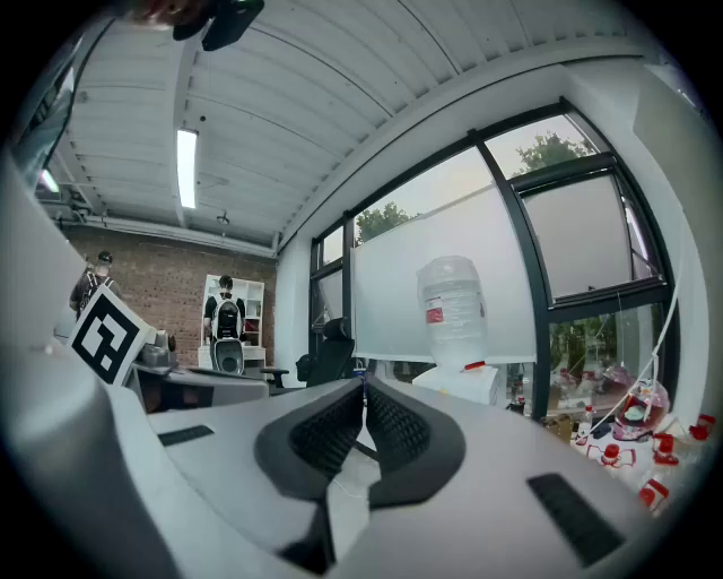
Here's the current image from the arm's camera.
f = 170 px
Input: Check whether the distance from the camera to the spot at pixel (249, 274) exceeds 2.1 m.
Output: Yes.
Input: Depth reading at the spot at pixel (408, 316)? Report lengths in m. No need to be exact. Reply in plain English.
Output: In camera coordinates, the spot at pixel (408, 316) has a depth of 1.4 m.
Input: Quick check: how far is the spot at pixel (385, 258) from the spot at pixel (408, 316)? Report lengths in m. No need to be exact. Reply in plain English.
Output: The estimated distance from the spot at pixel (408, 316) to the spot at pixel (385, 258) is 0.6 m.
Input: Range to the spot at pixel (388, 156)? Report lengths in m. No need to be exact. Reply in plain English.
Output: The distance between the lens and the spot at pixel (388, 156) is 1.4 m.
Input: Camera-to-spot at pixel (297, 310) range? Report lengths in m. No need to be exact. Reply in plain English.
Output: The depth at the spot at pixel (297, 310) is 2.6 m.
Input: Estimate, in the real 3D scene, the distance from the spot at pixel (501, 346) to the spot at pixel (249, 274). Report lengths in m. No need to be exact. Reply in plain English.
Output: The vector from the spot at pixel (501, 346) to the spot at pixel (249, 274) has a length of 3.9 m.
